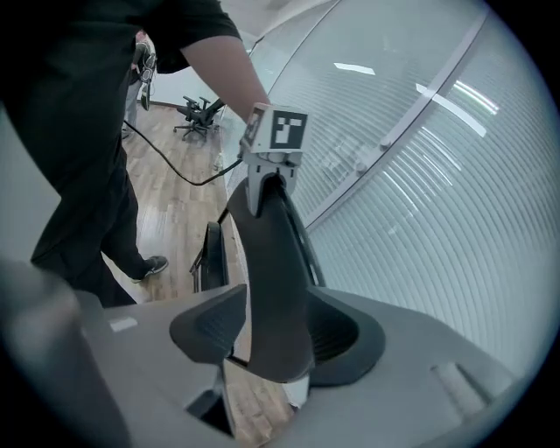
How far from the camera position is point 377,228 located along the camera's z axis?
0.36 metres

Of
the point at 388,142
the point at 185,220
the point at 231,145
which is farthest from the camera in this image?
the point at 231,145

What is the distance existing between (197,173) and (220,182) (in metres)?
0.34

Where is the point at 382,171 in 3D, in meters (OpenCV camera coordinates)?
(0.329, -0.160, 0.343)

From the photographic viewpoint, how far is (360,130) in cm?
38.4

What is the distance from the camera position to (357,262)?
41.0cm

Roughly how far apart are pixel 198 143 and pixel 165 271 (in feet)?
7.05

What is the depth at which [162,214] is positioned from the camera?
38.60 inches

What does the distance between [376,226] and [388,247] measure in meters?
0.08

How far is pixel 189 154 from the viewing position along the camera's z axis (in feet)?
5.34

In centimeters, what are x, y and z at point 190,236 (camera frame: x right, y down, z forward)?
(-78.3, 12.9, 103.5)

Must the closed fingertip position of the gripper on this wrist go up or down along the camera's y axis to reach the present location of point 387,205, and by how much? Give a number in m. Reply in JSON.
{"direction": "up", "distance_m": 0.105}

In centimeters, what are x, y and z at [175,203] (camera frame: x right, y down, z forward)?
(-103.5, -18.7, 111.7)

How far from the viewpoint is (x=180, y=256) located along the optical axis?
2.948ft

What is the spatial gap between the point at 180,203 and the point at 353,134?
1.48 metres

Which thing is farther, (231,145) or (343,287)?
(231,145)

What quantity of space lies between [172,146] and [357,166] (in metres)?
2.40

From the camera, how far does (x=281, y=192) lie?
0.699ft

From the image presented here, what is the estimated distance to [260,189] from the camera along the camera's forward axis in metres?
0.22

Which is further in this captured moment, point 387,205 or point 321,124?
point 321,124

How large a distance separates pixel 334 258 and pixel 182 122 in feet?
11.41

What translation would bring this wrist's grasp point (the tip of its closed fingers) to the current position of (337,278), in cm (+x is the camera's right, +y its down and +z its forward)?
(23.1, 16.6, 35.8)

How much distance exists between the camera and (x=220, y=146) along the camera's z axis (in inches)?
84.10

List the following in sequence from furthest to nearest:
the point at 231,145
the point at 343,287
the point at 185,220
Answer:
the point at 231,145
the point at 185,220
the point at 343,287

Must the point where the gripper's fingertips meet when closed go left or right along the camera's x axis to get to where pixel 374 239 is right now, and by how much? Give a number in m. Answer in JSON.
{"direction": "right", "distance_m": 0.314}

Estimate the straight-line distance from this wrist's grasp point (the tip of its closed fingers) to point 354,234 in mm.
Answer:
415
